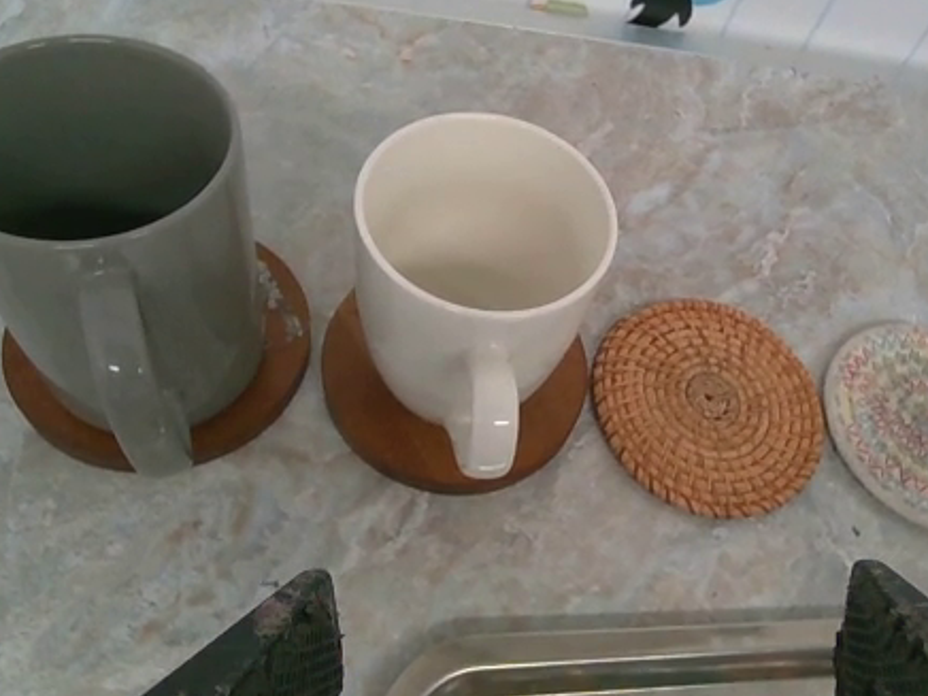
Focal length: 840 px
Suppose the picture is rotated 270 degrees counterclockwise. Is the round patterned coaster at pixel (705, 403) then in the bottom or top half?
A: top B: bottom

B

To drag the grey mug at pixel (77, 164) away from the white mug at pixel (484, 218), should I pull it rightward in the picture?
A: yes B: no

B

If we keep only the pixel columns to the right of the white mug at pixel (484, 218)'s center, is the grey mug at pixel (77, 164)'s center kept?
A: no B: yes

A

